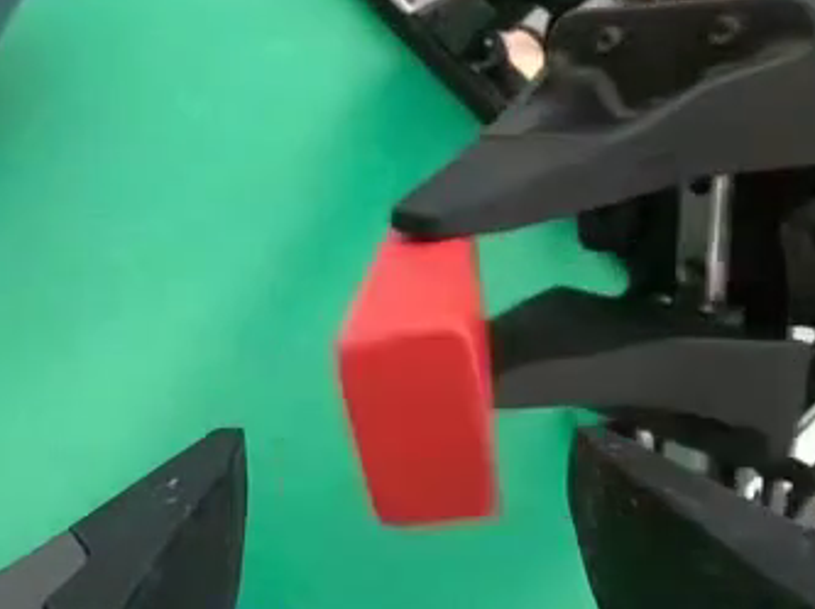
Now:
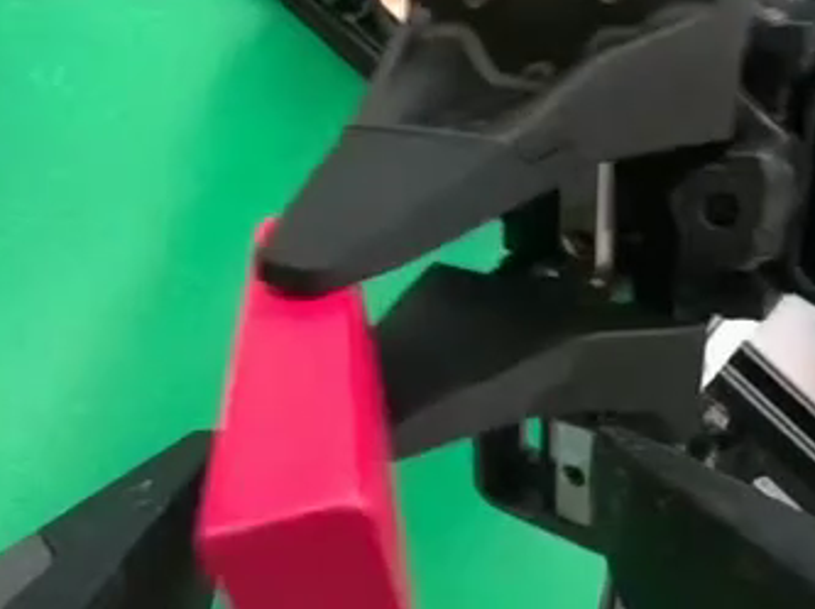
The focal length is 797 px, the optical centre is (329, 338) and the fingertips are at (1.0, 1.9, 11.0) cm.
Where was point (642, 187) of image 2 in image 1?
[760, 229]
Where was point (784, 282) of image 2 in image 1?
out of view
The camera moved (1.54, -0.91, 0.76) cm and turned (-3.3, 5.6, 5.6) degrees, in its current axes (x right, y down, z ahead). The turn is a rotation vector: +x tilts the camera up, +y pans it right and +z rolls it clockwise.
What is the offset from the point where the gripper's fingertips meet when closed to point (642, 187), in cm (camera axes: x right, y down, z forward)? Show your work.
Match in image 1: (760, 229)
Lens distortion: small
Without the rotation = (760, 229) rotated by (3.3, -5.6, -5.6) degrees = (654, 151)
Disparity in y = 151 - 187 = -36 px
Pixels from centre = 151 - 338 = -187 px
Depth = (focal length * move down - pixels from centre * move ahead) / disparity = (797 * (-0.91) - (-187) * 0.76) / (-36) = (-725.27 - (-142.12)) / (-36) = -583.15 / (-36) = 16.2 cm
Right of the camera = (x - centre x) * depth / focal length = (642 - 329) * 16.2 / 797 = 6.4 cm
Down from the camera = (y - centre y) * depth / focal length = (187 - 338) * 16.2 / 797 = -3.1 cm
Offset = (right, down, depth) - fingertips = (6.4, -3.1, 16.2) - (1.0, 1.9, 11.0) = (5.4, -5.0, 5.2) cm
Would the fingertips close on that exact spot? no
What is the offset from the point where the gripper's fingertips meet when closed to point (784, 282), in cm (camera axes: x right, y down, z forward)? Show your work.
Match in image 1: out of view, so can't triangulate
Estimated depth ~ 15.8 cm
Right of the camera = (x - centre x) * depth / focal length = (784 - 329) * 15.8 / 797 = 9.0 cm
Down from the camera = (y - centre y) * depth / focal length = (282 - 338) * 15.8 / 797 = -1.1 cm
Offset = (right, down, depth) - fingertips = (9.0, -1.1, 15.8) - (1.0, 1.9, 11.0) = (8.0, -3.0, 4.8) cm
Would the fingertips close on that exact spot? no
